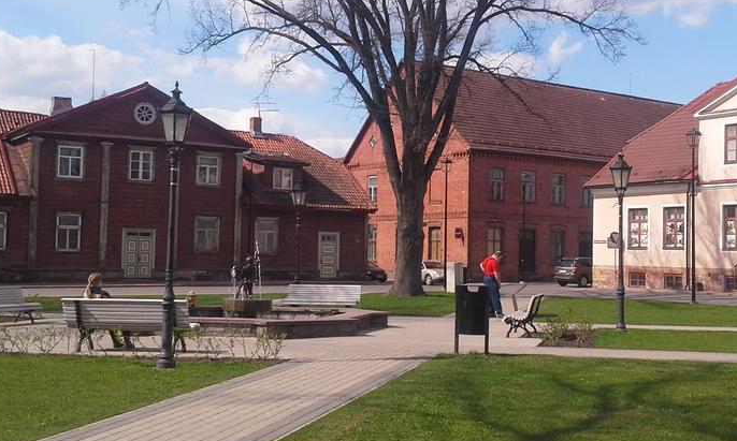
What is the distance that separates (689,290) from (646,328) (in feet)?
66.4

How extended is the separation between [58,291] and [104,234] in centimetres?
773

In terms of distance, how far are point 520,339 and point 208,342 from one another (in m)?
6.03

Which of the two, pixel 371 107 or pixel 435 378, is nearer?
pixel 435 378

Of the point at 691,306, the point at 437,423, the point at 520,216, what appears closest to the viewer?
the point at 437,423

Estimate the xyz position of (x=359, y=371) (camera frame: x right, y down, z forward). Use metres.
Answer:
(-0.12, 2.04, 13.07)

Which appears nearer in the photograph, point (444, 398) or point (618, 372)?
point (444, 398)

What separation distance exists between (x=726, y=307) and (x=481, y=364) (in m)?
16.5

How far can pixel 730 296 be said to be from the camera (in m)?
36.1

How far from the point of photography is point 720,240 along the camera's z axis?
38.9 m

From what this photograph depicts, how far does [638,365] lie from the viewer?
1370cm

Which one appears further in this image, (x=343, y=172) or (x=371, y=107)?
(x=343, y=172)

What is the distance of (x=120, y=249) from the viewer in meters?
44.9

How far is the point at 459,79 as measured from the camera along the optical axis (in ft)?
96.8

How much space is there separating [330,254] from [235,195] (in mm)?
6177

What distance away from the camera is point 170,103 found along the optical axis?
47.9 feet

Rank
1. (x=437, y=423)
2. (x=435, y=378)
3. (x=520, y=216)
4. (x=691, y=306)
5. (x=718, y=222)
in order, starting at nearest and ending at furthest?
(x=437, y=423) → (x=435, y=378) → (x=691, y=306) → (x=718, y=222) → (x=520, y=216)

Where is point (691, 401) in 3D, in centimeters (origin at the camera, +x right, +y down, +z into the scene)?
(349, 196, 1026)

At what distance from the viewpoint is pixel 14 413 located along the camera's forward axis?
31.7 ft

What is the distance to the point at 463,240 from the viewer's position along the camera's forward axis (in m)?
51.8

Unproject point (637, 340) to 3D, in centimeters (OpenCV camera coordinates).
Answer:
(497, 222, 1756)

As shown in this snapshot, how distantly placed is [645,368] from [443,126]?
17848mm

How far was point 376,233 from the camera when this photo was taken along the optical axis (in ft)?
193
